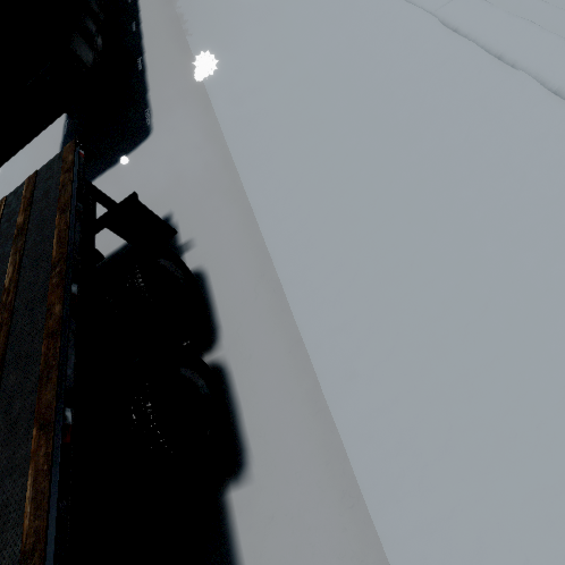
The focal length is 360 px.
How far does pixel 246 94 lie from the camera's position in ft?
15.7

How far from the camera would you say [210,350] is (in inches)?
150

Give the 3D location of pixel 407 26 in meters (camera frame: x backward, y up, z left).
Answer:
(-3.93, 2.70, -1.30)

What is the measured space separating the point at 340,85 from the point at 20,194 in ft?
12.6

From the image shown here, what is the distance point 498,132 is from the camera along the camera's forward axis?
2938 mm

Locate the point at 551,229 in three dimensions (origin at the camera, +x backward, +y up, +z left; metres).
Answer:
(-2.47, 0.34, -1.71)

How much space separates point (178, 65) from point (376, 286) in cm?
702

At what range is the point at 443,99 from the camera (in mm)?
3312

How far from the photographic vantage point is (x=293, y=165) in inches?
149

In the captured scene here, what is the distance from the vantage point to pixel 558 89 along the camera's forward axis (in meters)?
2.86

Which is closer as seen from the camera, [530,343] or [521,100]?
[530,343]

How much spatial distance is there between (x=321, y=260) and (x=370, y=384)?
1099 mm

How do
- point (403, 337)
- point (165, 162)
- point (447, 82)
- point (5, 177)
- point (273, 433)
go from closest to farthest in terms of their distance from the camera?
point (403, 337)
point (273, 433)
point (447, 82)
point (165, 162)
point (5, 177)

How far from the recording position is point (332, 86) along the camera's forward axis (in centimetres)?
406

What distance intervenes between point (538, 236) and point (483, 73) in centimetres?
167

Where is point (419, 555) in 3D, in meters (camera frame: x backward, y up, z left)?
(-2.04, -1.47, -0.73)

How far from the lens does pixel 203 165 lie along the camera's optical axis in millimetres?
5353

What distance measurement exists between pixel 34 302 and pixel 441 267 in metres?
3.16

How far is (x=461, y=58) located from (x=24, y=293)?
14.4ft

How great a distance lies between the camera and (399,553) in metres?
2.08

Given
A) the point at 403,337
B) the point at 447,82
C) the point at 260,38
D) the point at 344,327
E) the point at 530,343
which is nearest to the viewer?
the point at 530,343

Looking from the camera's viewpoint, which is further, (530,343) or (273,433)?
(273,433)

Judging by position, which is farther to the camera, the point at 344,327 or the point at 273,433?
the point at 273,433
